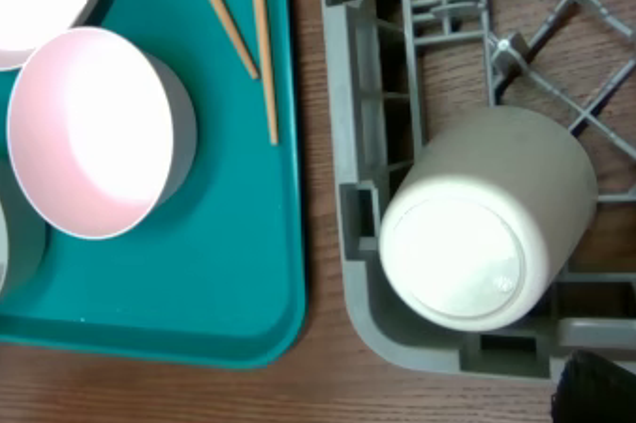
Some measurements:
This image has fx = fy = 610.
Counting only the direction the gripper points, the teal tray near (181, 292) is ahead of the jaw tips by 24.2cm.
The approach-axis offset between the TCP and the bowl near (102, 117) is 28.9cm.
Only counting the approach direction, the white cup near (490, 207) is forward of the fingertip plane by 9.9cm.
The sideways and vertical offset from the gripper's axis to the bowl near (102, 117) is 10.3cm to the left and 6.5cm down.
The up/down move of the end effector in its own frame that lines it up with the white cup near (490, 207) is 2.3cm down.
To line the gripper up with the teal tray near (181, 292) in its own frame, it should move 5.2cm to the left and 16.4cm down.
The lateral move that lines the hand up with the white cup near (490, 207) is 7.2cm to the right.
